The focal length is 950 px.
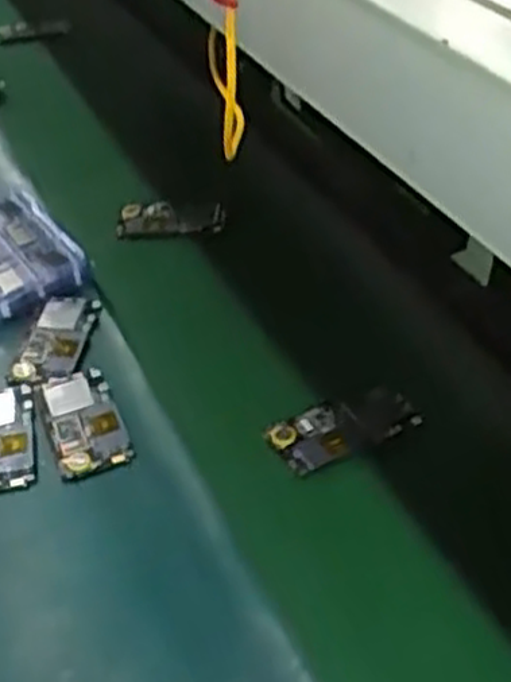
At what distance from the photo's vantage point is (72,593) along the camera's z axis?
26.08 inches

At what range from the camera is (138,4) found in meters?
1.193

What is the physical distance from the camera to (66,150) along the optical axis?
1.040 meters

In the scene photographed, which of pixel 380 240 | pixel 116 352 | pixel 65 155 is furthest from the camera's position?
pixel 65 155

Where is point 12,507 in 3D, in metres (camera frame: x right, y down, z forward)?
(-0.191, 0.131, 0.728)

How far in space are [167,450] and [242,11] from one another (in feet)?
1.478

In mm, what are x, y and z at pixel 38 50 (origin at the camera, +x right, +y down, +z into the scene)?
(-258, -341, 1141)

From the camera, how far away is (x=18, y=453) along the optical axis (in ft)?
2.490

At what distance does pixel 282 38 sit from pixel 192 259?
612 mm

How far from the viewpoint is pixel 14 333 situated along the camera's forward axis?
33.79 inches

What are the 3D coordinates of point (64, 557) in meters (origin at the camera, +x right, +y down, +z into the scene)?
(-0.142, 0.160, 0.685)

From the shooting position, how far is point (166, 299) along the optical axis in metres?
0.945

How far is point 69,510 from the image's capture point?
72.1 cm

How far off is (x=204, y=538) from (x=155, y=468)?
84 millimetres

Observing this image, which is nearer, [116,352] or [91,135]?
[116,352]

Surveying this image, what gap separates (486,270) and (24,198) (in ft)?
1.452

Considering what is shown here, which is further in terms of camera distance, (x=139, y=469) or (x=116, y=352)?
(x=116, y=352)

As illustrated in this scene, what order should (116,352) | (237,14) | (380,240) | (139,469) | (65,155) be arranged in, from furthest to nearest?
(65,155) → (380,240) → (116,352) → (139,469) → (237,14)

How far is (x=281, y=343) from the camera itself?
930 millimetres

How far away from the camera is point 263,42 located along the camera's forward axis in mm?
355

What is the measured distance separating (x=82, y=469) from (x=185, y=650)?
0.189 m

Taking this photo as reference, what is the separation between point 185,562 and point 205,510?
0.047 m

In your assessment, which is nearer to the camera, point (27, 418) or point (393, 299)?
point (27, 418)
